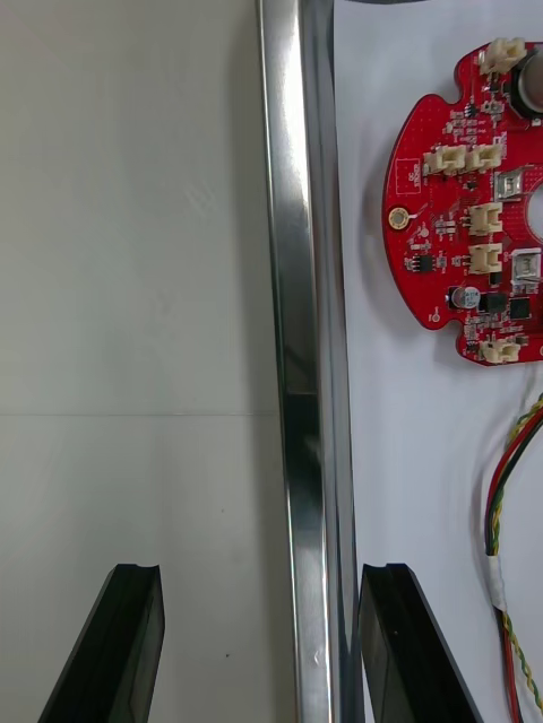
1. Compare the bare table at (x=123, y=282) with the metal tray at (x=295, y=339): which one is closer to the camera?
the metal tray
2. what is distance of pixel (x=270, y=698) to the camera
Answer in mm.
173 mm
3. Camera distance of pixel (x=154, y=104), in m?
0.136 m
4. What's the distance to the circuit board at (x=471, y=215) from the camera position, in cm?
12.6 cm
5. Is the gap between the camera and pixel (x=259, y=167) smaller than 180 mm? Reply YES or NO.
YES
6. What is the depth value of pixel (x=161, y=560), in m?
0.163 m
